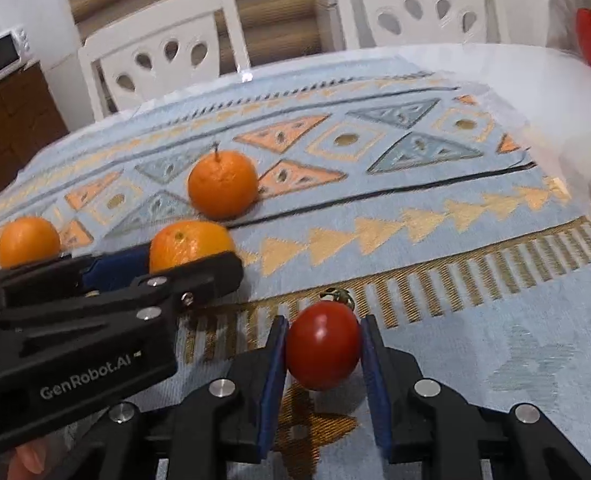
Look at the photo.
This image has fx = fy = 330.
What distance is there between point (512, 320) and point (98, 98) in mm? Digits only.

806

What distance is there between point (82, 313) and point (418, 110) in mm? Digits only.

277

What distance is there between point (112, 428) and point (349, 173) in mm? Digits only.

197

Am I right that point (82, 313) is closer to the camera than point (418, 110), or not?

yes

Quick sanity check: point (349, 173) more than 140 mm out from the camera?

yes

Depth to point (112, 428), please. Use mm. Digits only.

61

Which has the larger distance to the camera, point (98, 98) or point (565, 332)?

point (98, 98)

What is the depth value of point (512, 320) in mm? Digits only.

124

